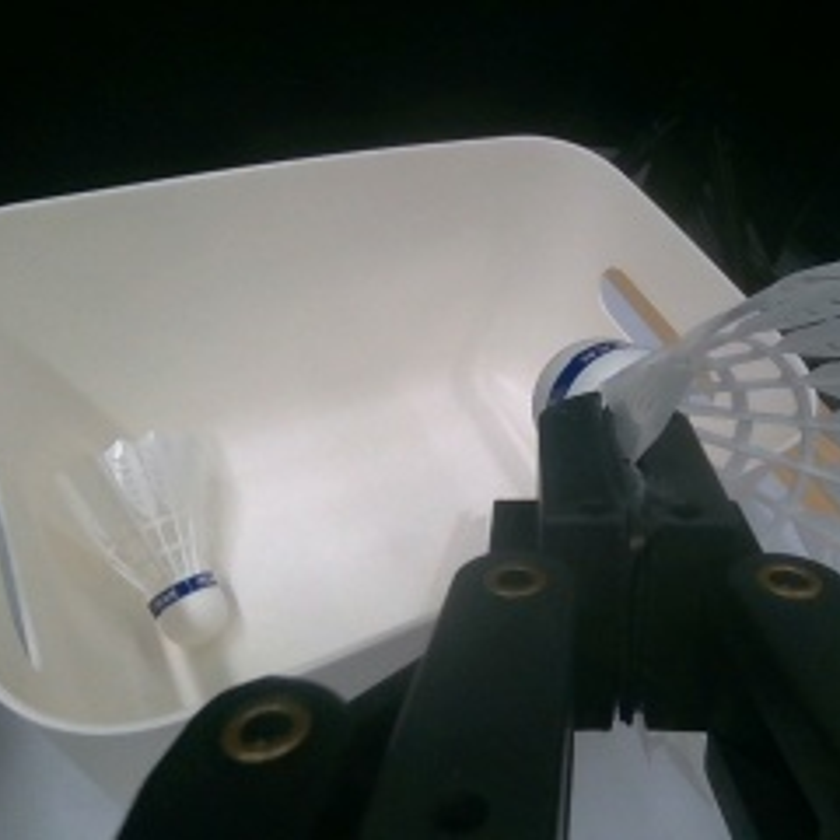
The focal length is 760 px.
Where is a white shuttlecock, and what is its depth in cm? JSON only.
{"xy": [138, 502], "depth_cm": 29.1}
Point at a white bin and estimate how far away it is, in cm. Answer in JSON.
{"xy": [313, 309], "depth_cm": 34.0}
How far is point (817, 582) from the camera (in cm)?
7.1
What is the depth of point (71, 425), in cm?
29.8
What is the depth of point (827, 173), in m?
1.372
